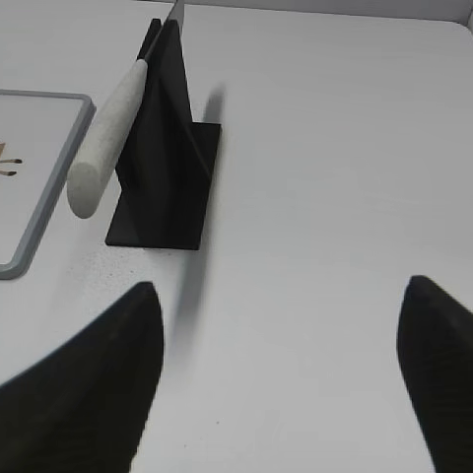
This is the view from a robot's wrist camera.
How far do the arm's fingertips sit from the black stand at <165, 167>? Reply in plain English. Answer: The black stand at <165, 167> is located 29.4 cm from the end effector's fingertips.
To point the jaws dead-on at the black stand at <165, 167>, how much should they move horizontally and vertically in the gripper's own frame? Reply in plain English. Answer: Aligning the claw with the black stand at <165, 167> in the gripper frame takes 9.1 cm left and 5.0 cm down.
